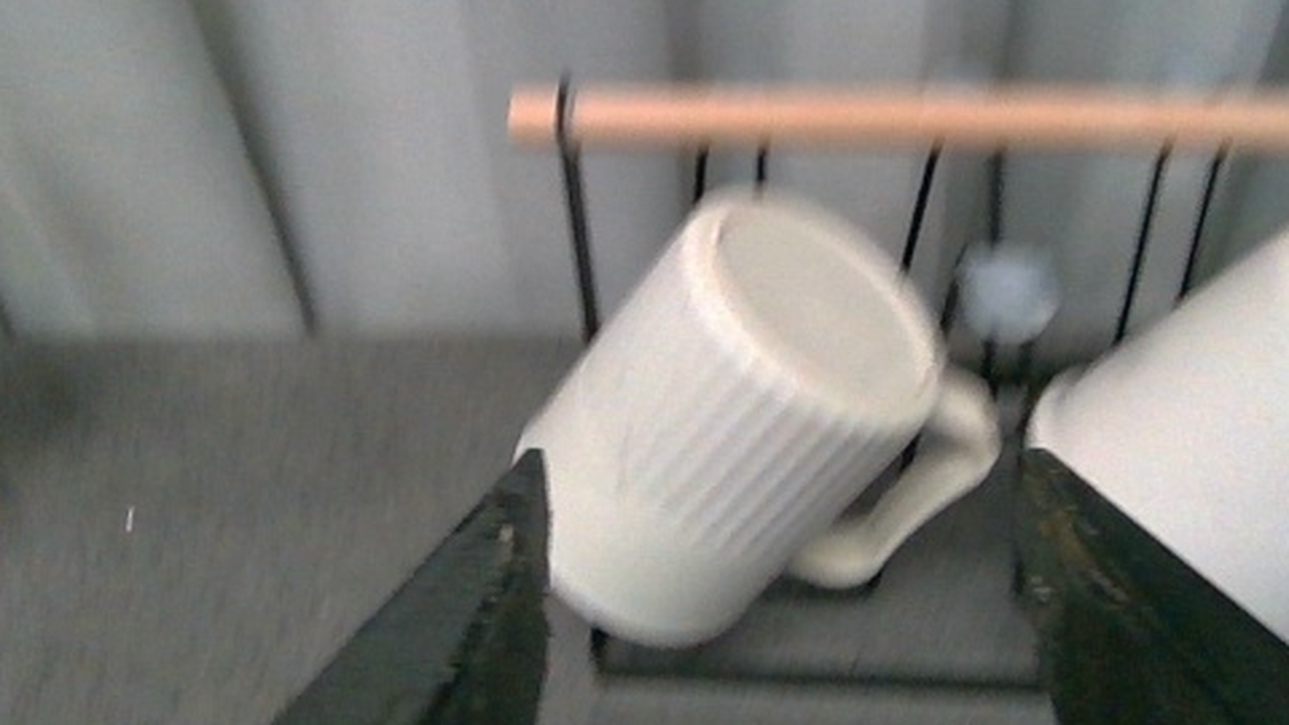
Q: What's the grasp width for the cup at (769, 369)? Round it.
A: 12 centimetres
